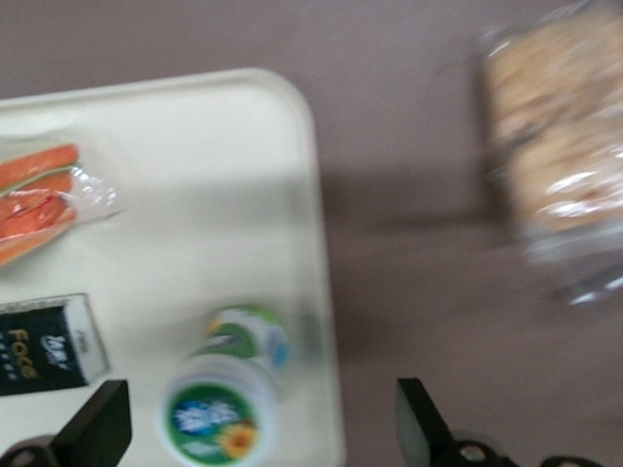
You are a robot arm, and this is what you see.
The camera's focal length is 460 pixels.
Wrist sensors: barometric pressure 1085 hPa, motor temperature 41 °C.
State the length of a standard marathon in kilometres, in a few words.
About 42.2 km
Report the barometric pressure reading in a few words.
1085 hPa
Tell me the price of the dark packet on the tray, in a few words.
Can't tell from the photo.
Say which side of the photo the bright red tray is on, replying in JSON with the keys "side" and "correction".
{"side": "left", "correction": "the tray is cream or off-white, not bright red"}
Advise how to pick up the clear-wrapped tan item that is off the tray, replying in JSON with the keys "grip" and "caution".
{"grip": "gentle, with the jaws well around the item", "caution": "avoid squeezing hard, as the contents may crush and the wrapper may slip or tear"}
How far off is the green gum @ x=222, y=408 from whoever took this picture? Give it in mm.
179 mm
